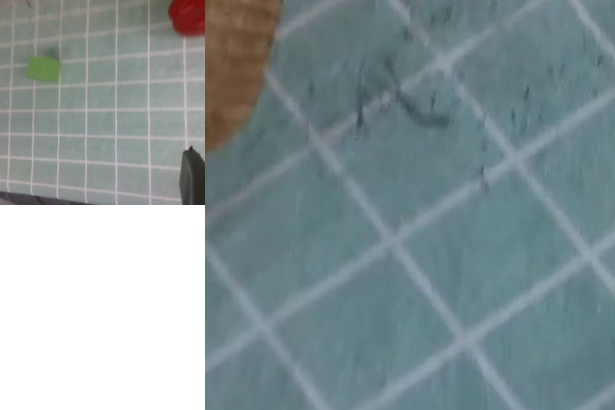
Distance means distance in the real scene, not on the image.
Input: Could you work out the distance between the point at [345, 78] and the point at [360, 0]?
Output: 2.8 centimeters
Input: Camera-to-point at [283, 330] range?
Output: 37.4 centimeters
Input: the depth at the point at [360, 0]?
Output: 40.5 centimeters
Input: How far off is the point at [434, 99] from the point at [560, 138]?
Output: 4.4 centimeters
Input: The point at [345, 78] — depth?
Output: 39.7 centimeters
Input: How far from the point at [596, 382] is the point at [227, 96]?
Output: 14.2 centimeters
